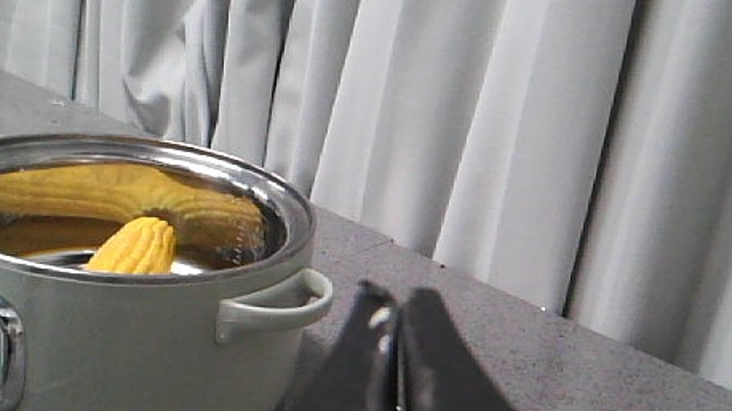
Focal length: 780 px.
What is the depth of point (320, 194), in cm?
93.4
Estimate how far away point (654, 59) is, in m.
0.720
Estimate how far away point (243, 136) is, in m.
0.988
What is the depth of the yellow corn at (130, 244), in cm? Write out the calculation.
Real size ≈ 4.8 cm
Opposite edges: (101, 244), (175, 244)
Size in pixels = 175 - 101 = 74 px
Distance from the camera = focal length * real size / size in pixels = 780 * 4.8 / 74 = 50.6 cm
